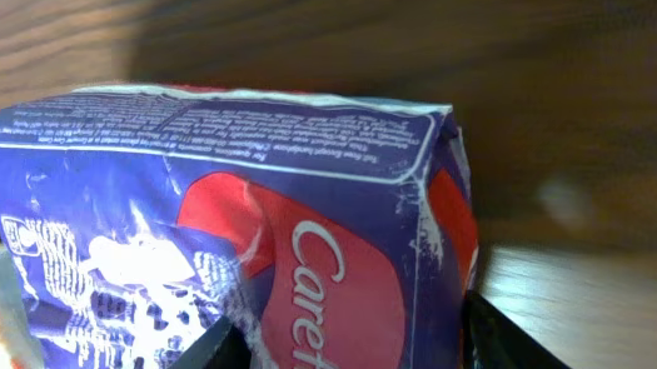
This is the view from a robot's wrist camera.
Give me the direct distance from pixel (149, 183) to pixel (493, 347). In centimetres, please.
7.1 centimetres
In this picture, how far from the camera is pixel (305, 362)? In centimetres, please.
7.4 centimetres
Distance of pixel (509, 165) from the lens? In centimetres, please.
9.8 centimetres
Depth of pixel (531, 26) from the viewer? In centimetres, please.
8.6 centimetres
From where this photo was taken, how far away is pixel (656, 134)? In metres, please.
0.082 metres
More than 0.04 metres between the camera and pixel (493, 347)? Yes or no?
Yes
